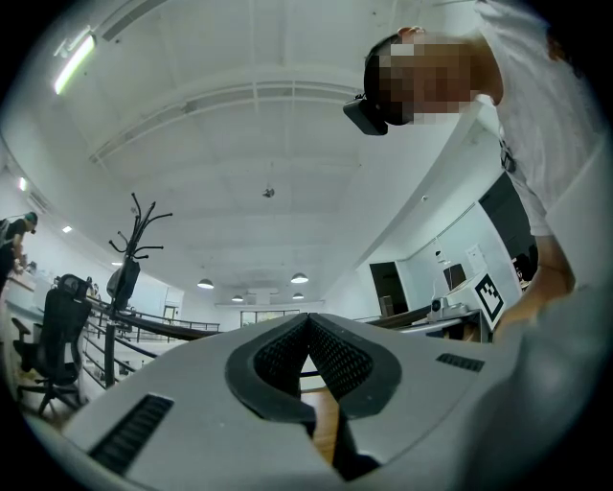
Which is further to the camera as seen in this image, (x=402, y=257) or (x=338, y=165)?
(x=402, y=257)

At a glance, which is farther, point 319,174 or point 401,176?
point 319,174

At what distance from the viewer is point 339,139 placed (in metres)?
2.878

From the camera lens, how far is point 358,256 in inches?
159.17

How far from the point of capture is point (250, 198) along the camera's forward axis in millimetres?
4142

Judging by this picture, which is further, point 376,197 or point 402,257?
point 402,257

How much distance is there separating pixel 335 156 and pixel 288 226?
301.6cm

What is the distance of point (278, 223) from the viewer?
527.1cm

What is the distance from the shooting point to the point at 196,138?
234.2cm

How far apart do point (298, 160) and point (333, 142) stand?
962 millimetres

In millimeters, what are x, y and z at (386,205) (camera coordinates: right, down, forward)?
(1611, -797, 2650)

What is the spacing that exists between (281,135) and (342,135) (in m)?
1.383

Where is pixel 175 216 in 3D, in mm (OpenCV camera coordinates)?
(-4686, -1039, 4103)

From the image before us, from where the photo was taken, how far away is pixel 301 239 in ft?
20.418

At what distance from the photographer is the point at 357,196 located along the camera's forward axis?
12.394ft

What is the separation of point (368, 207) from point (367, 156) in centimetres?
124.8

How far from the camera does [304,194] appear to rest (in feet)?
13.943
